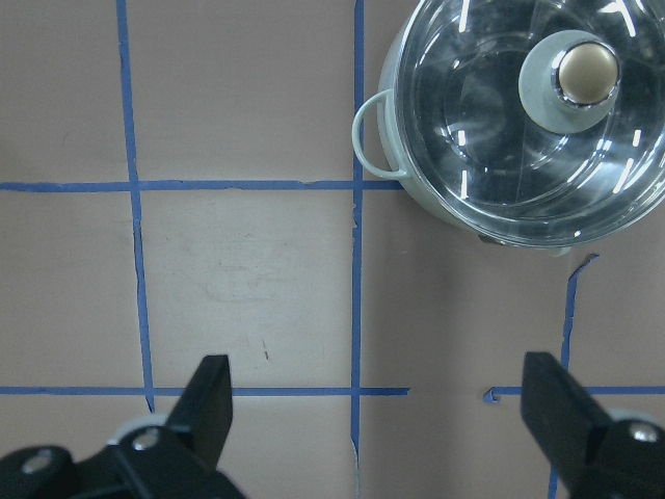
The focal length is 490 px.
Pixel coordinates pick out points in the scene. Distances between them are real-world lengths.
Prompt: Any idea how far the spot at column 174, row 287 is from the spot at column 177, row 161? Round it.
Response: Approx. 13 cm

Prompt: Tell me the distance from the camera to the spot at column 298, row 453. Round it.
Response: Approx. 56 cm

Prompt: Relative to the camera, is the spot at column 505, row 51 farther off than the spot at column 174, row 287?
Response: Nope

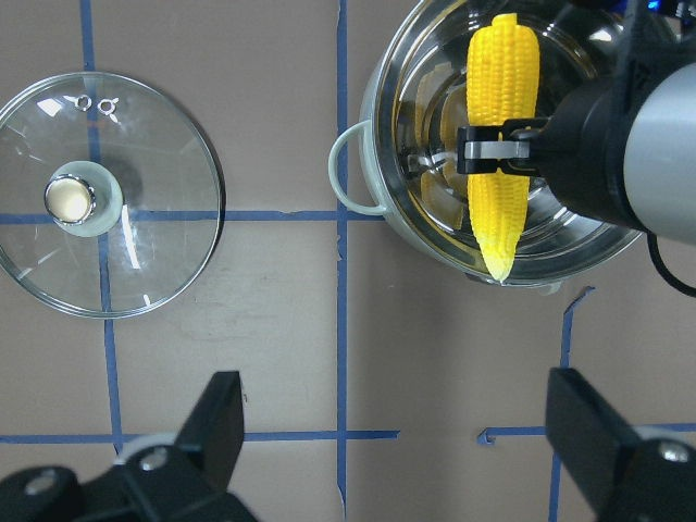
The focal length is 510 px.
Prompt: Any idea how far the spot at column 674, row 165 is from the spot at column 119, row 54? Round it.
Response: Approx. 46 cm

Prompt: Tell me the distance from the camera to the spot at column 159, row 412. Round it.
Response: Approx. 52 cm

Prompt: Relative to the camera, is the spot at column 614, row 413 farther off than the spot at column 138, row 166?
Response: Nope

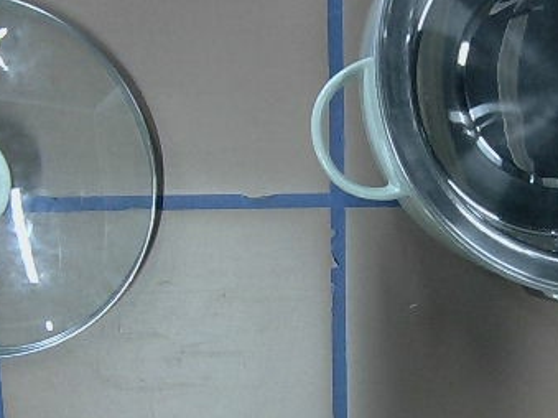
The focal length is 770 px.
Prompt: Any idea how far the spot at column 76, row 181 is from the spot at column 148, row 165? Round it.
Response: Approx. 5 cm

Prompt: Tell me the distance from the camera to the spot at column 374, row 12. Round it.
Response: Approx. 39 cm

